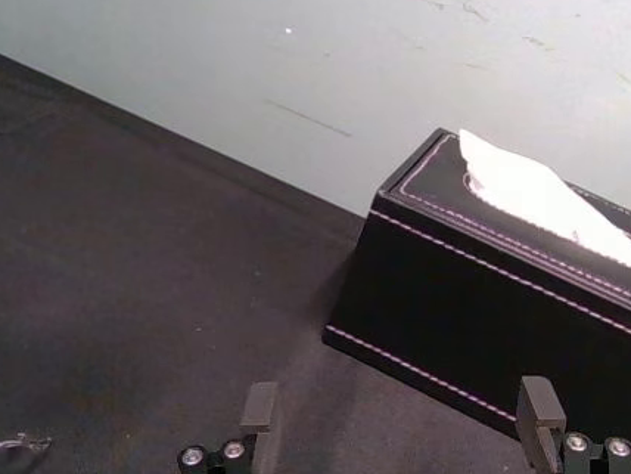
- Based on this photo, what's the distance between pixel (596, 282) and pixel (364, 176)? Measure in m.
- 0.477 metres
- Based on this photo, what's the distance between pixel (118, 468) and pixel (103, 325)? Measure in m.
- 0.079 metres
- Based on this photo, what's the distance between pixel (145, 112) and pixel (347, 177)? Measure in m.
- 0.298 metres
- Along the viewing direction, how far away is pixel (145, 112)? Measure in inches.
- 31.8 inches
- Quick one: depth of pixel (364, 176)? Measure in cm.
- 71.1 centimetres
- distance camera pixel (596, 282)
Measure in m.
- 0.248 metres
